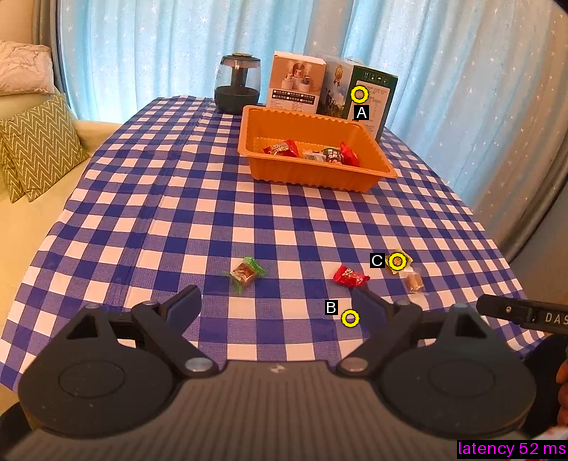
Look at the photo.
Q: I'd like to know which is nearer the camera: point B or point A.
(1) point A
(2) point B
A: (2) point B
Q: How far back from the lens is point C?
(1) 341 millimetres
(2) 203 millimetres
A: (1) 341 millimetres
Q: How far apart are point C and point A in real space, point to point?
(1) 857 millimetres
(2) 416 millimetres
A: (2) 416 millimetres
